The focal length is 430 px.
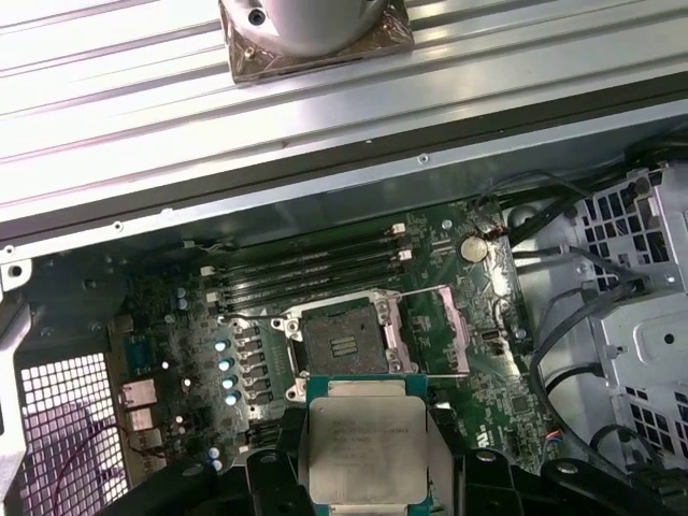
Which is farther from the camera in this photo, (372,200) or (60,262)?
(372,200)

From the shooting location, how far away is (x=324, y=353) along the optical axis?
0.325 meters

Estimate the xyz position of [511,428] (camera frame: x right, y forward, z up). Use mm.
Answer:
(129, 321, -126)

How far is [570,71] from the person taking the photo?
357 mm

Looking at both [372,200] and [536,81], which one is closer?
[372,200]

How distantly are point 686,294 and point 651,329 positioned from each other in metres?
0.030

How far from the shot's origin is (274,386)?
0.327m

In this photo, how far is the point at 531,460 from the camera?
31.9 centimetres

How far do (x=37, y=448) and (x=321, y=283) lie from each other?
7.85 inches

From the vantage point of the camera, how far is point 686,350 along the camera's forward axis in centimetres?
24.3

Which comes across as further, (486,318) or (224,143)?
(224,143)

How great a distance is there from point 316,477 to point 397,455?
0.030 m

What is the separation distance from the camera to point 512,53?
14.35 inches

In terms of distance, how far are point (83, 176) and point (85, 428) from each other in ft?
0.706

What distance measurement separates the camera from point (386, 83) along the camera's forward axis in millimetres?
367

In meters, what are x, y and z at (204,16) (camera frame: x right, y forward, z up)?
(-0.122, 0.378, 0.220)

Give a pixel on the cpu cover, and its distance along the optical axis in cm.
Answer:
[459, 335], 32.7 cm

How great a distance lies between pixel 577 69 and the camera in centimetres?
35.7
